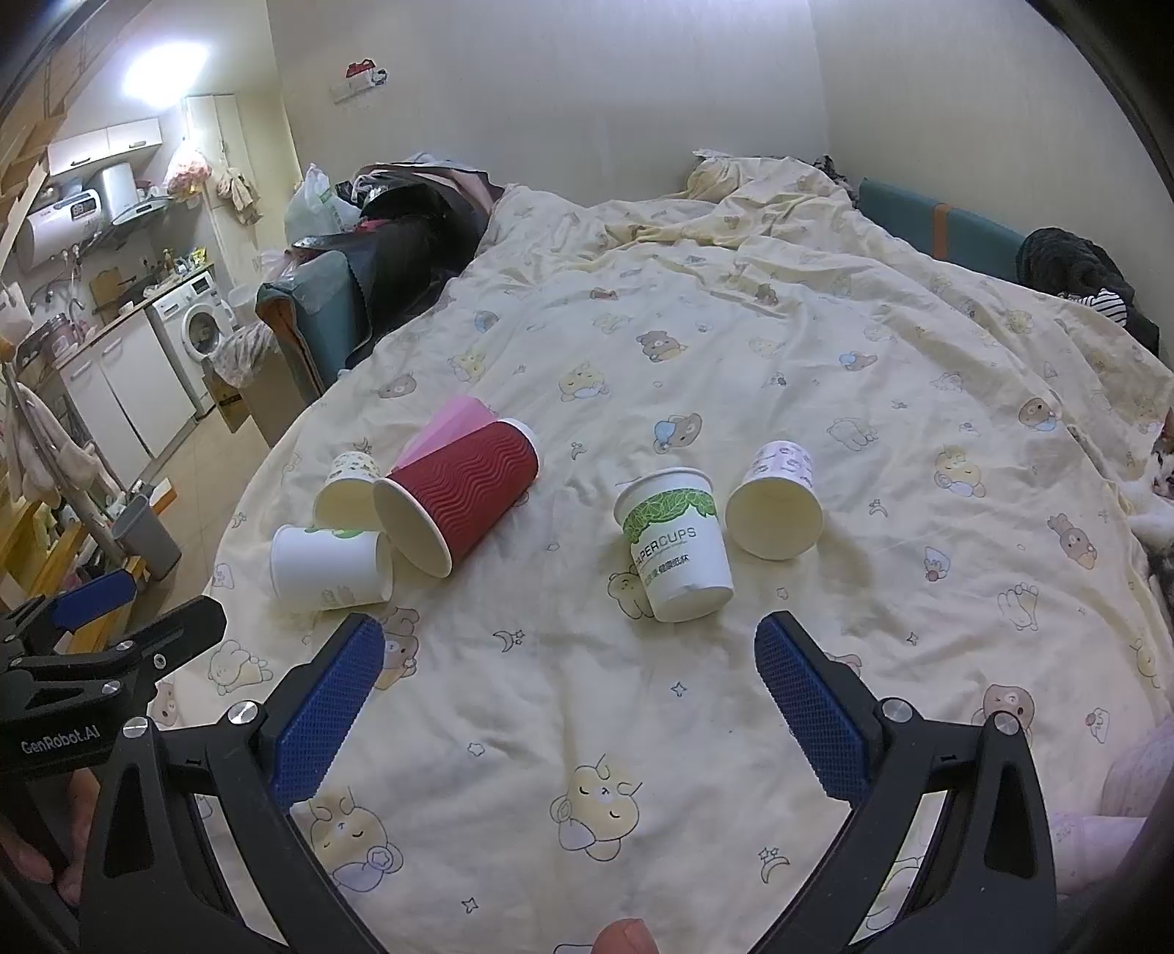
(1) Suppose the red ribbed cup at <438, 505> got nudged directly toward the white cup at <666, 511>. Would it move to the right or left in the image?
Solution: right
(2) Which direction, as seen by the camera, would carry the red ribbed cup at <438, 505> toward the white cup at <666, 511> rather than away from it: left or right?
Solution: right
